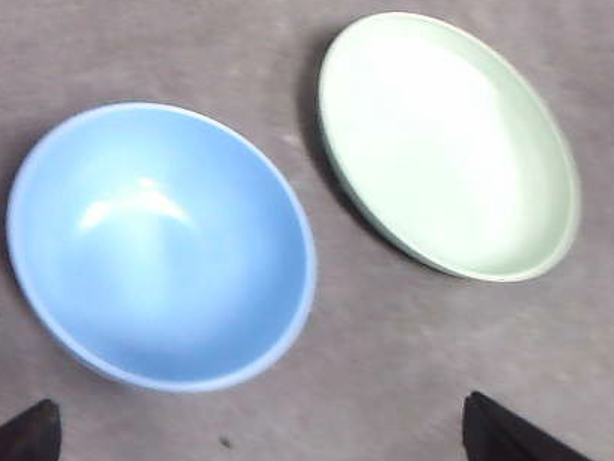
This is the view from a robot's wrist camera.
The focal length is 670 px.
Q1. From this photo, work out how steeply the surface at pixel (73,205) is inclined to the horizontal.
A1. ~52°

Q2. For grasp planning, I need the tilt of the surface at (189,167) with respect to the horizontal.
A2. ~60°

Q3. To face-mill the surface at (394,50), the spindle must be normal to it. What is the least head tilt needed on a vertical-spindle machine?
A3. ~29°

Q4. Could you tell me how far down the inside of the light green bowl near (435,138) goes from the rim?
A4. ~22 mm

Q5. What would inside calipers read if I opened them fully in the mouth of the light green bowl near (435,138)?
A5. ~186 mm

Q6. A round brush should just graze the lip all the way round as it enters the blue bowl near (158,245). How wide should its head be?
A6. ~132 mm

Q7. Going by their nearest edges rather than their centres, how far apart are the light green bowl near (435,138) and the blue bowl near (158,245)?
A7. ~65 mm

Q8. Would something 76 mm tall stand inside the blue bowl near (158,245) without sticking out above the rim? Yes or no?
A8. No

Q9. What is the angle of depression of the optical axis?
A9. ~52°

